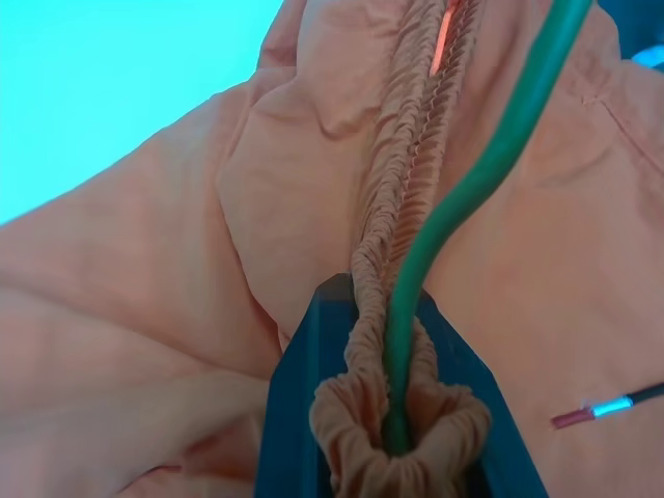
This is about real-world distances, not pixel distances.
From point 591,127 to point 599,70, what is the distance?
3.2 cm

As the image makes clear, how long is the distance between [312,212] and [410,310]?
0.053 metres

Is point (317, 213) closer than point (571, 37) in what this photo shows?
No

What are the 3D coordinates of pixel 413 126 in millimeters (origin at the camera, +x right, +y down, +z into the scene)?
(21, -32, 105)

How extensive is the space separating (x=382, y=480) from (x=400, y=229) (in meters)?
0.049

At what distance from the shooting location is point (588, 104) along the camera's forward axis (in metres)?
0.158

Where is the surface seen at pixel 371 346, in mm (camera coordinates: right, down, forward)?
(6, 15, 63)

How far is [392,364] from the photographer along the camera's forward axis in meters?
0.064

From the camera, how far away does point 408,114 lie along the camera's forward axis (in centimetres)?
10.7

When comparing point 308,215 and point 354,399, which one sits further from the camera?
point 308,215

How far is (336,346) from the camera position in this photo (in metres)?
0.065

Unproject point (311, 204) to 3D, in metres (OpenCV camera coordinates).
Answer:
(-0.006, -0.013, 0.113)

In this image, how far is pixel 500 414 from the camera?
0.199 ft

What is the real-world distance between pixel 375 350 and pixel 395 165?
5.1cm

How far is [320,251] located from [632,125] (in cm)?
13.2

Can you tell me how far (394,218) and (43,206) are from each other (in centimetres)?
10.3

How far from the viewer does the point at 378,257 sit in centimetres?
8.2

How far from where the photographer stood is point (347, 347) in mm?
64

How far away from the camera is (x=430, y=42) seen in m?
0.116

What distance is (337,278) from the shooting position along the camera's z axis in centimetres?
8.3

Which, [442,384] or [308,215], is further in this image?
[308,215]
